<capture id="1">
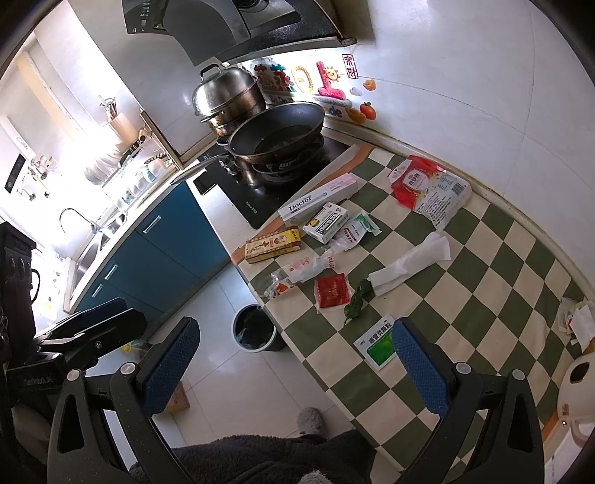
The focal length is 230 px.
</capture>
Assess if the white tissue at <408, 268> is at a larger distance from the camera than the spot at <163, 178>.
no
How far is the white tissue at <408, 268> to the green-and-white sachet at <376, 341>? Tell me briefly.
It's about 6.1 inches.
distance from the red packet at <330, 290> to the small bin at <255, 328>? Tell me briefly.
Roughly 32.2 inches in a straight line.
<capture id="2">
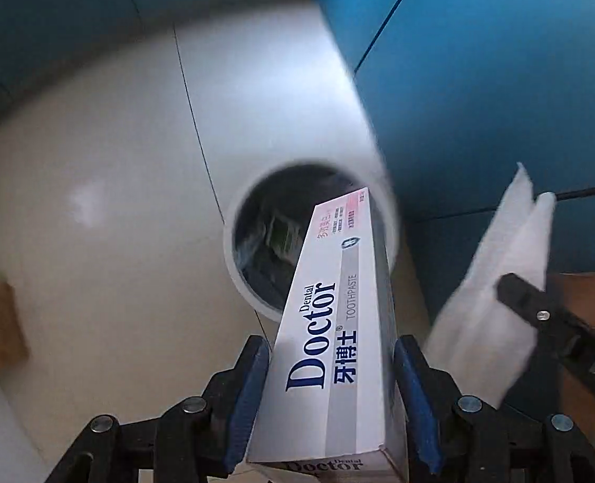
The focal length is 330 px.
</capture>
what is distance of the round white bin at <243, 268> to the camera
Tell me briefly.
Roughly 18.6 inches from the viewpoint.
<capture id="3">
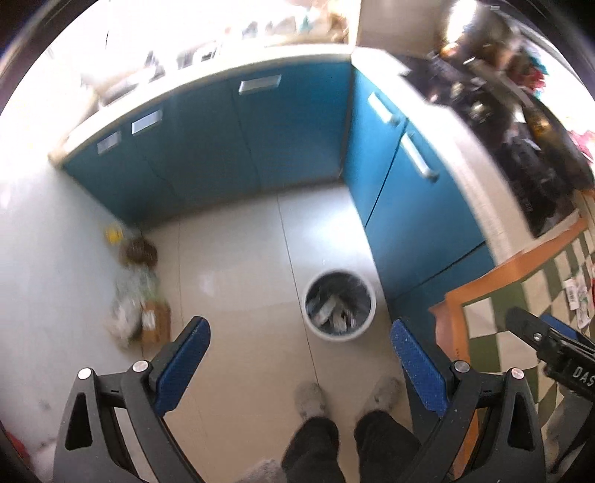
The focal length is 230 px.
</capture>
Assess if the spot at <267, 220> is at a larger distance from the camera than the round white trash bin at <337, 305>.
yes
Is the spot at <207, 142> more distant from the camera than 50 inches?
no
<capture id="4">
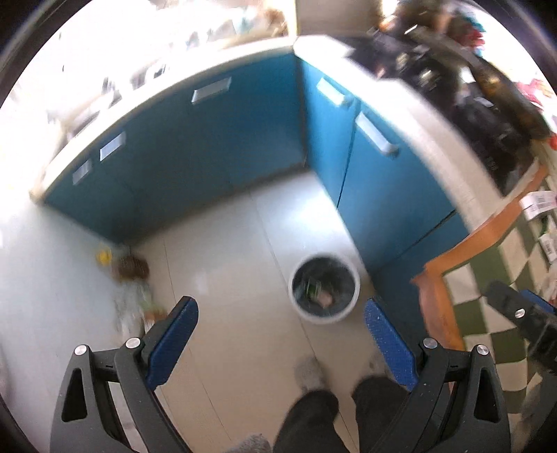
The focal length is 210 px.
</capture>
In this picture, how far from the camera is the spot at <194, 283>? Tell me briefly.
40.9 inches or so.
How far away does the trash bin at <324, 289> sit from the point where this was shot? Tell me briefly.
Estimated at 32.4 inches.
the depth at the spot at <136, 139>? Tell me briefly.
Depth: 23.9 inches.
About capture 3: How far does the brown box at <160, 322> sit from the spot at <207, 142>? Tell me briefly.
Around 32.3 inches.
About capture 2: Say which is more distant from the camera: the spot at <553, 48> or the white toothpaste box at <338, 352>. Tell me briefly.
The spot at <553, 48> is the farther one.
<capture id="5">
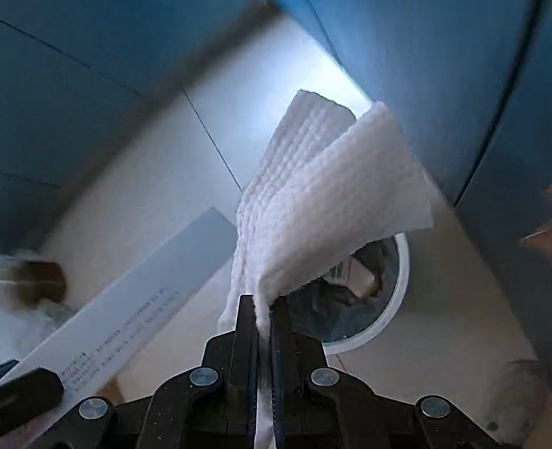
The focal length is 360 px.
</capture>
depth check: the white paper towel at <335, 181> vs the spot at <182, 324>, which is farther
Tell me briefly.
The more distant is the spot at <182, 324>.
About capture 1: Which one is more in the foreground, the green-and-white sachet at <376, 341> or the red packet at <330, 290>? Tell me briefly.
The green-and-white sachet is closest.
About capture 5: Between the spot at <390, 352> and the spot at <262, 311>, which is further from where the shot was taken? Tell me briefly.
That would be the spot at <390, 352>.
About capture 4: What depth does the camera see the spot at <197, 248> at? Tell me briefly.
Estimated at 43.7 inches.
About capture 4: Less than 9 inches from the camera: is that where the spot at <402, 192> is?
no
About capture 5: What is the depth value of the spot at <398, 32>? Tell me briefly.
About 9.8 inches.
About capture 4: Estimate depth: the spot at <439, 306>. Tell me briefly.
I'd estimate 13.0 inches.
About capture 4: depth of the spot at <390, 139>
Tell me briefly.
Maybe 14.4 inches.
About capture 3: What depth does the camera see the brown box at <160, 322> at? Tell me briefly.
It's about 34.9 inches away.
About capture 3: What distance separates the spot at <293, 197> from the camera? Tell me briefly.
Its depth is about 47.5 inches.
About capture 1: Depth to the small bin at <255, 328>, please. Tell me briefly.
I'd estimate 45.4 inches.
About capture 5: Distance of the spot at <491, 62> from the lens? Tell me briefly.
I'd say 6.0 inches.
